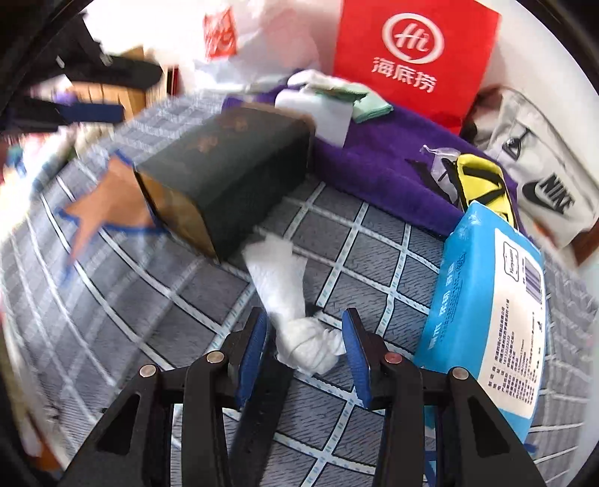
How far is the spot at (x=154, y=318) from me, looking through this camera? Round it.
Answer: 12 centimetres
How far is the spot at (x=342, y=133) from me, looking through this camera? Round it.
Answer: 22 centimetres
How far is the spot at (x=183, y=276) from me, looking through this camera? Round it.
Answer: 14 centimetres
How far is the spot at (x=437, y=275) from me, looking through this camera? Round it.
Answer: 16 centimetres
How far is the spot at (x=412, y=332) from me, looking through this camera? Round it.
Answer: 14 centimetres
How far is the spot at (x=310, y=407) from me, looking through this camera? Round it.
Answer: 11 centimetres
